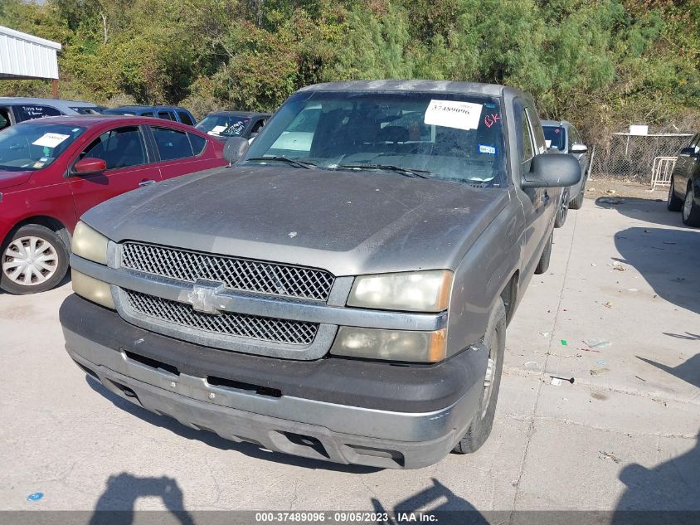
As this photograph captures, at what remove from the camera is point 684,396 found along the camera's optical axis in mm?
4307

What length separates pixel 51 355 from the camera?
4.75 metres

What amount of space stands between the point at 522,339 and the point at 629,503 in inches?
88.3

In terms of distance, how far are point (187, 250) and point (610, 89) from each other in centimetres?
1989

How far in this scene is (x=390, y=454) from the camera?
2656 mm

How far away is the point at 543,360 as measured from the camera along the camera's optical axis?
16.1 ft

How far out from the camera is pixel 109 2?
131 ft

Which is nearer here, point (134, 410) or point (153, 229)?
point (153, 229)

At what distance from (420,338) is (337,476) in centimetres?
113

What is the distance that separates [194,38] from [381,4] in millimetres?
8262

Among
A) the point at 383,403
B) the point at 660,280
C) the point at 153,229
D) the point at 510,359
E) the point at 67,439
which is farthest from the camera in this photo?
the point at 660,280

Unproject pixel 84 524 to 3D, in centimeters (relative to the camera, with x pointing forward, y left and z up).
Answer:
(290, 122, -120)

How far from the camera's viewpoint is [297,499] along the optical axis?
3104mm

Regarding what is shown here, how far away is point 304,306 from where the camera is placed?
264 centimetres

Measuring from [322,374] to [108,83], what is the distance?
34.5 metres

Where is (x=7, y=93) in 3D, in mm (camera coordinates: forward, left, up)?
(33262, 18008, 8882)

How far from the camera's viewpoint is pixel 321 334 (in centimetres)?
265

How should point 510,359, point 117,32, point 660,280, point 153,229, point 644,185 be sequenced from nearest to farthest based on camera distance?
point 153,229
point 510,359
point 660,280
point 644,185
point 117,32

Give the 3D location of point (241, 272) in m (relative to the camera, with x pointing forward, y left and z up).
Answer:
(2.78, 0.48, -0.04)

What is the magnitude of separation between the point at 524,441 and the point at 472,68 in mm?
17964

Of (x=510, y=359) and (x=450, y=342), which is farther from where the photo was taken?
(x=510, y=359)

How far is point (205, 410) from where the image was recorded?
278cm

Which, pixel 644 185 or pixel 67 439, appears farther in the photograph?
pixel 644 185
